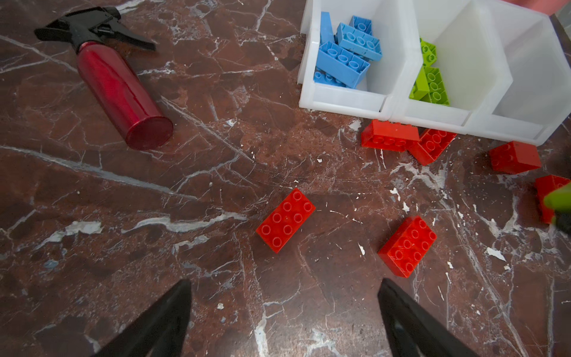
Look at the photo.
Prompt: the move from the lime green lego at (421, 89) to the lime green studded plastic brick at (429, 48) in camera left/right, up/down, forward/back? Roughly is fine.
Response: right by 5 cm / up by 9 cm / forward by 6 cm

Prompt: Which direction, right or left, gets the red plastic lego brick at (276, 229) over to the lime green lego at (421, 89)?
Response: right

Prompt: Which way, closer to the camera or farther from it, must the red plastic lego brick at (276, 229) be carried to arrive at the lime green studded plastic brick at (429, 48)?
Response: farther

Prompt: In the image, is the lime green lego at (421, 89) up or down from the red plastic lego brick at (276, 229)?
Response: up

